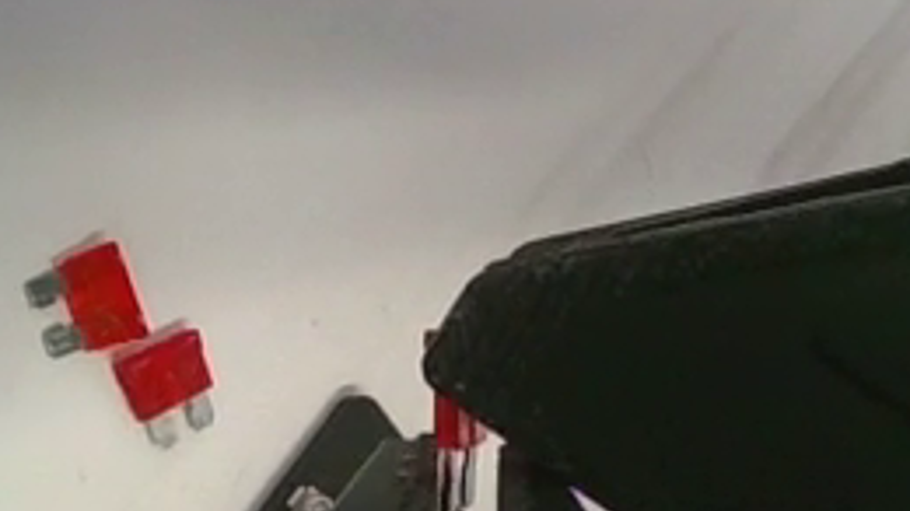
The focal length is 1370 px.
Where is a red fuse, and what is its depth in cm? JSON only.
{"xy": [166, 383], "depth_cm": 25.9}
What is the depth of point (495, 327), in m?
0.13
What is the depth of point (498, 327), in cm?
12.8
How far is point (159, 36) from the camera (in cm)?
27.2
